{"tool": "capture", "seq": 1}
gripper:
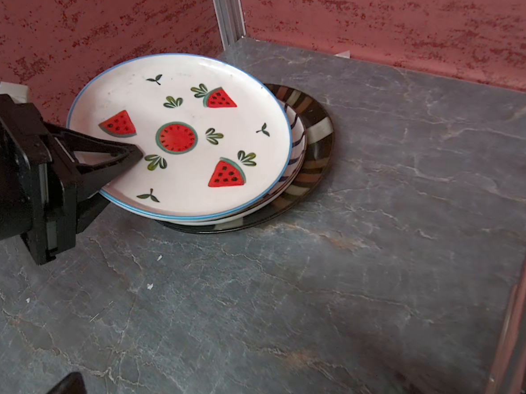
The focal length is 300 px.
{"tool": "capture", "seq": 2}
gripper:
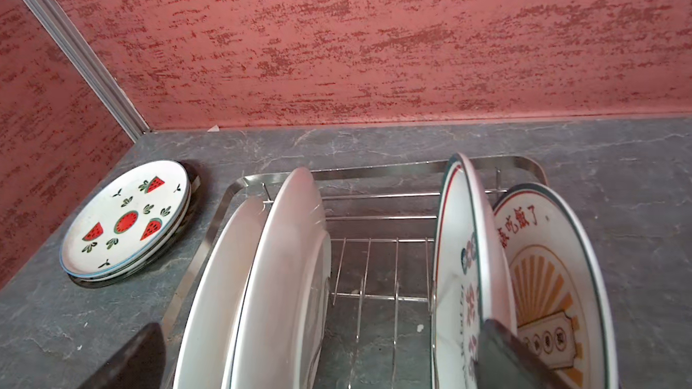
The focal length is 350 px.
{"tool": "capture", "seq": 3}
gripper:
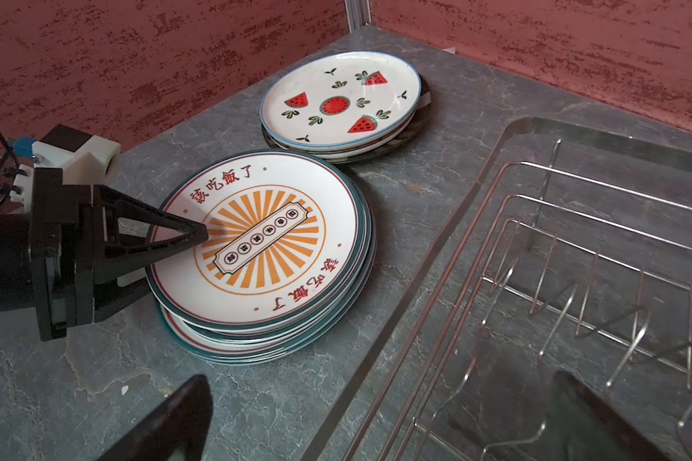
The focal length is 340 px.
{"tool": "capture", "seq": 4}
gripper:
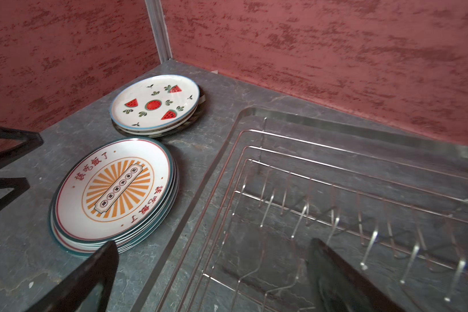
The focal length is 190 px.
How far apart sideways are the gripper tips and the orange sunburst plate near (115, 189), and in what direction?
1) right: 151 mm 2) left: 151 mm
2) left: 151 mm
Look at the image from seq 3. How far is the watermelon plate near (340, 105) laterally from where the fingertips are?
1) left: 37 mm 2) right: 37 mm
1) left: 37 mm
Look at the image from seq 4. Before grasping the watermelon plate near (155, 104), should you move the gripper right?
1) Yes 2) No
2) No
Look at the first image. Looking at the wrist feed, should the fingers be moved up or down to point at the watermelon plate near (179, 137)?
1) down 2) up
2) up
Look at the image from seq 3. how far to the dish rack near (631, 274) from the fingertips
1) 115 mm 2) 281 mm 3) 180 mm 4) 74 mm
2) 281 mm
